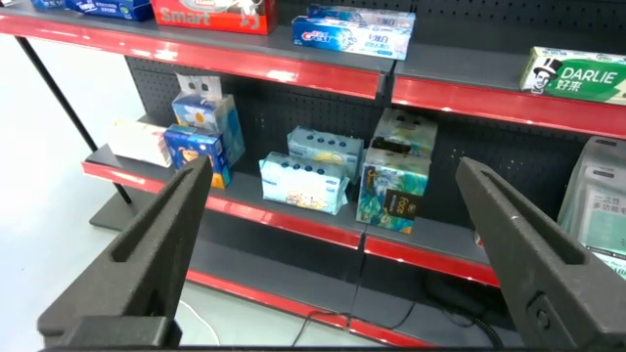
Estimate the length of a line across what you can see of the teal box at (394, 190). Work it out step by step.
Actual size ≈ 12.6 cm
Edge pixels: (361, 184), (420, 196)
Size in the image = √((420 − 361)² + (196 − 184)²) = 60 px
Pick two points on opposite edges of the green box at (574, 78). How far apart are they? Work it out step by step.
Actual size ≈ 6.1 cm
Edge pixels: (572, 98), (577, 50)
Size in the image = √((577 − 572)² + (98 − 50)²) = 48 px
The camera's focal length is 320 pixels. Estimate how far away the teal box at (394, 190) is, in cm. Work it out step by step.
Depth = focal length × actual size / size in the image = 320 × 12.6 / 60 = 67.2 cm
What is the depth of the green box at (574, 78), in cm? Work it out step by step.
Depth = focal length × actual size / size in the image = 320 × 6.1 / 48 = 40.7 cm
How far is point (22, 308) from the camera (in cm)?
111.8
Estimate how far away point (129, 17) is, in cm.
64.6
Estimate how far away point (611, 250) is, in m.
0.669
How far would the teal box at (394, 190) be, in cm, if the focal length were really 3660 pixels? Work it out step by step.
Depth = focal length × actual size / size in the image = 3660 × 12.6 / 60 = 768.6 cm
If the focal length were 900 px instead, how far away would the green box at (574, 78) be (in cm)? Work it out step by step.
Depth = focal length × actual size / size in the image = 900 × 6.1 / 48 = 114.4 cm
